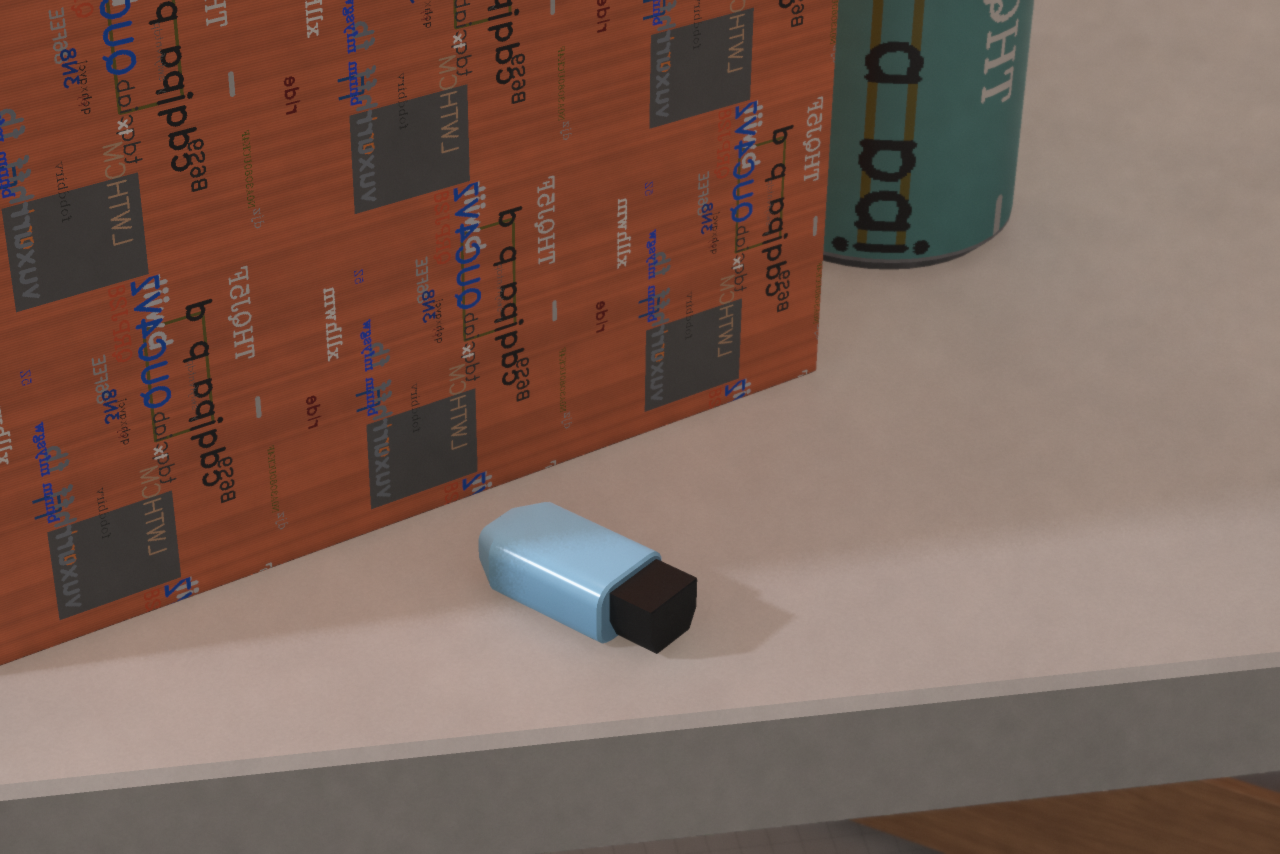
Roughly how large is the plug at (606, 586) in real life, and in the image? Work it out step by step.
True span ≈ 4.5 cm
Opposite edges: (483, 529), (690, 625)
Span in pixels = √((690 − 483)² + (625 − 529)²) = 228 px
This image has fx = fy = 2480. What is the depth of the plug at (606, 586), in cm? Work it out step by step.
Distance from the camera = focal length × true span ÷ span in pixels = 2480 × 4.5 ÷ 228 = 48.9 cm
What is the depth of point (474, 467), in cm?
50.4
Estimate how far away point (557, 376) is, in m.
0.506
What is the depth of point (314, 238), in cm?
45.5
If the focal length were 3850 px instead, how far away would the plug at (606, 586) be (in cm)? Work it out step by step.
Distance from the camera = focal length × true span ÷ span in pixels = 3850 × 4.5 ÷ 228 = 76.0 cm
